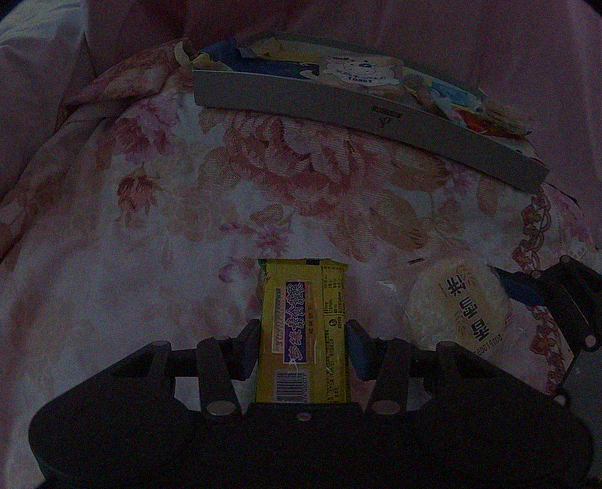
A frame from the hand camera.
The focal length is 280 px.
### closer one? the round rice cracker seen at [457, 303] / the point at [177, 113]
The round rice cracker seen at [457, 303] is in front.

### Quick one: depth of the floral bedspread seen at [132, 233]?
The depth is 7.8 inches.

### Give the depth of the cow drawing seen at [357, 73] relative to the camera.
Its depth is about 8.8 inches.

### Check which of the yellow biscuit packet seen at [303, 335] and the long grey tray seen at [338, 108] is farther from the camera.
The long grey tray is more distant.

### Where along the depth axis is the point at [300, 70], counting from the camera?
11.6 inches, roughly.

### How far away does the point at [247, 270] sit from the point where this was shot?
Roughly 7.6 inches.

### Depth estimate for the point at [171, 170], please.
Maybe 8.9 inches.

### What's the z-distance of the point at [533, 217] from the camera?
It's about 8.9 inches away.

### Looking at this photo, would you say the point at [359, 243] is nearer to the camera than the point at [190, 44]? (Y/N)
Y

